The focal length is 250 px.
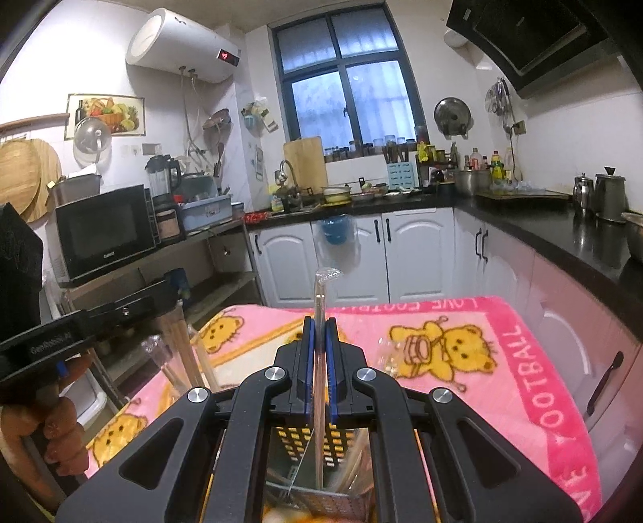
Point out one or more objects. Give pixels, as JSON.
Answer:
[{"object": "holder", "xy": [314, 439]}]

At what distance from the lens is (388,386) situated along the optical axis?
0.073 metres

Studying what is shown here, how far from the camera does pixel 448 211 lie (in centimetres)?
117.2

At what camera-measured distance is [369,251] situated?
1376 mm

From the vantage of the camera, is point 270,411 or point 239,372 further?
point 239,372

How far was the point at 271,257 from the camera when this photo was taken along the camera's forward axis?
1.562m

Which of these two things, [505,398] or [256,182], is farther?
[256,182]

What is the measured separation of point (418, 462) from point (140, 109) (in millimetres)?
1790

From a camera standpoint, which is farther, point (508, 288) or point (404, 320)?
point (508, 288)

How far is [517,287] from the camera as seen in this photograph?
51.9 cm

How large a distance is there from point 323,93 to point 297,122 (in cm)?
35.0

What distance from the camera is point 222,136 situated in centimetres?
160.3

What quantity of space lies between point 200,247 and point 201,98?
119.6 centimetres

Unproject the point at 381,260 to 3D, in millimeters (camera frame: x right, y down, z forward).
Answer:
(357, -20, 1376)

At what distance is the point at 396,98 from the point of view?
1598 mm

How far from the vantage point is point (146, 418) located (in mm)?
307

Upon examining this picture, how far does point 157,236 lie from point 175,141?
0.898 metres

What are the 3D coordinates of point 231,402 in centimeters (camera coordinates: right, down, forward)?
(-2.9, 4.6, 6.9)
